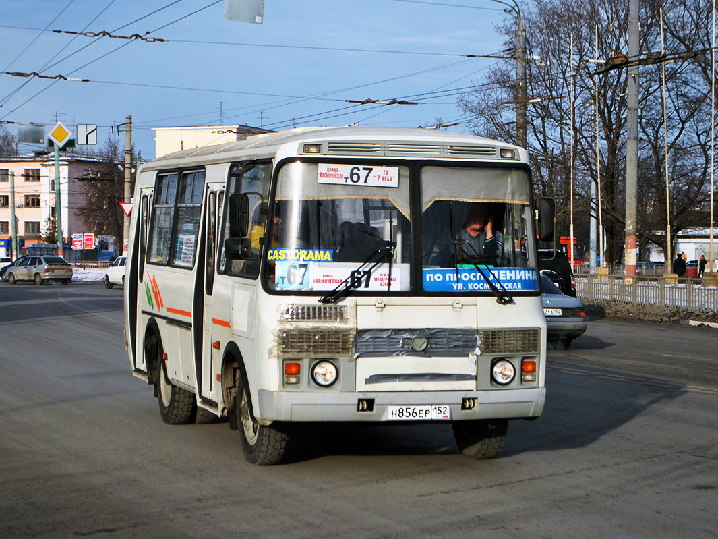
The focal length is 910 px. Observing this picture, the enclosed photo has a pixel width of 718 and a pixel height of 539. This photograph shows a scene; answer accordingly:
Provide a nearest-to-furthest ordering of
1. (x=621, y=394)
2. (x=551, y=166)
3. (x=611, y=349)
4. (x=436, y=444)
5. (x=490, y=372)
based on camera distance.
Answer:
(x=490, y=372) → (x=436, y=444) → (x=621, y=394) → (x=611, y=349) → (x=551, y=166)

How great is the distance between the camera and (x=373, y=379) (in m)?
6.66

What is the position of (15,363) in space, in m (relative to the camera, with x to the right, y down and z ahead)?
(-5.62, 1.53, 14.88)

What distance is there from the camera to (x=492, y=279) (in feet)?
22.9

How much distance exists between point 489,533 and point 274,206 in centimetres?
284

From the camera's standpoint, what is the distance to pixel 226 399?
7669 mm

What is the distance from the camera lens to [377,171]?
6.89 m

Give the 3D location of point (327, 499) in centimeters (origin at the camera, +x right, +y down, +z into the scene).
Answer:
(-22, 158, 624)

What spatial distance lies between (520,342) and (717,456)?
7.50ft

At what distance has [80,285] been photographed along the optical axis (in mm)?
49785

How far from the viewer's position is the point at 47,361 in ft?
49.5

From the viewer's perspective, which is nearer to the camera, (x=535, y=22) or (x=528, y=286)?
(x=528, y=286)

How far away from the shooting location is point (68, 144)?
44.4 m

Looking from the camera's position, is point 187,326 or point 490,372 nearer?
point 490,372

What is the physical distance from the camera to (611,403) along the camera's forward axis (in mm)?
10838

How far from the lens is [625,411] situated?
10.3 meters

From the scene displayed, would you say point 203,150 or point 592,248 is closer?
point 203,150

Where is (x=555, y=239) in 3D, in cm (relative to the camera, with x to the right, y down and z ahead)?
(156, -24, 724)

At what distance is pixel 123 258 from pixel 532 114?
2229 cm

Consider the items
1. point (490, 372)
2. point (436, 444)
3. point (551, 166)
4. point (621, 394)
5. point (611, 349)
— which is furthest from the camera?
point (551, 166)

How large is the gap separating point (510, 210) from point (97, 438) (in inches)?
174

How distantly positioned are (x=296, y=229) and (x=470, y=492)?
7.46 ft

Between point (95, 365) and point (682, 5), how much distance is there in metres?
36.7
